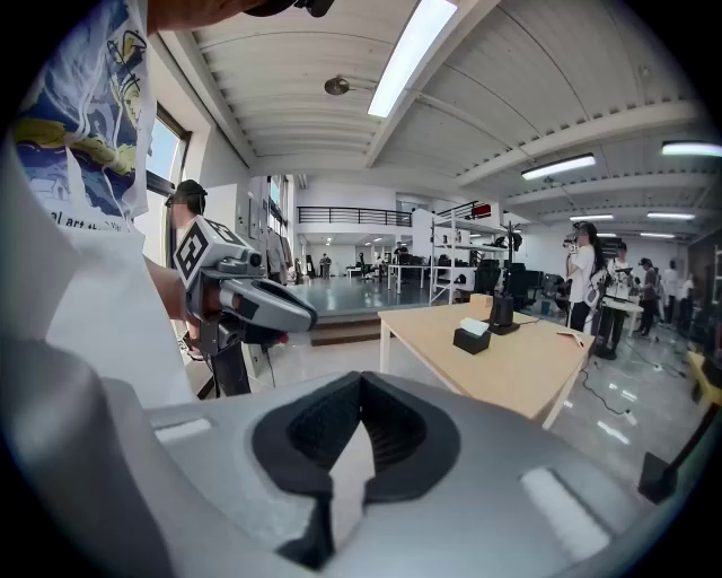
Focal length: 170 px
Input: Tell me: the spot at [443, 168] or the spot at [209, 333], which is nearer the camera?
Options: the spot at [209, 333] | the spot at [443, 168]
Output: the spot at [209, 333]
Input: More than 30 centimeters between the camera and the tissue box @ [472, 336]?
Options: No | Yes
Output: Yes
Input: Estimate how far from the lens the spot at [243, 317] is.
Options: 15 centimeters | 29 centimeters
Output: 15 centimeters
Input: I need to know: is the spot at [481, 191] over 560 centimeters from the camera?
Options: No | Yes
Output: No
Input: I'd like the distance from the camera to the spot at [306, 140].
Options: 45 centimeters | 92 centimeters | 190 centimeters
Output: 190 centimeters
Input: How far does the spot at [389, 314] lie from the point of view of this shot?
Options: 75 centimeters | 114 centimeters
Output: 114 centimeters
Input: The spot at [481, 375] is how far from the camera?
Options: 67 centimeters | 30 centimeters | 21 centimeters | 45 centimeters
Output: 45 centimeters
